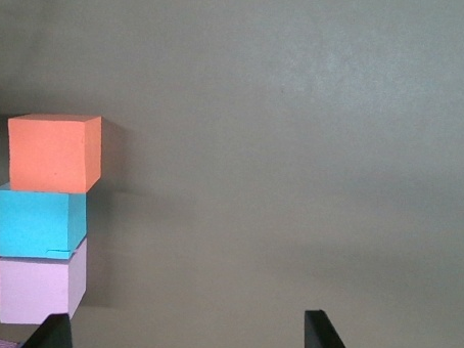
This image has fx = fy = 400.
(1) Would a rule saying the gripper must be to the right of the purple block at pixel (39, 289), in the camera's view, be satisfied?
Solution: yes
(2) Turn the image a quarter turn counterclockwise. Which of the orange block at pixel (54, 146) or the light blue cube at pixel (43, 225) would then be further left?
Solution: the orange block
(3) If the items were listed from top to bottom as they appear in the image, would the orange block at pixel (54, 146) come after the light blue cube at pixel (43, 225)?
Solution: no
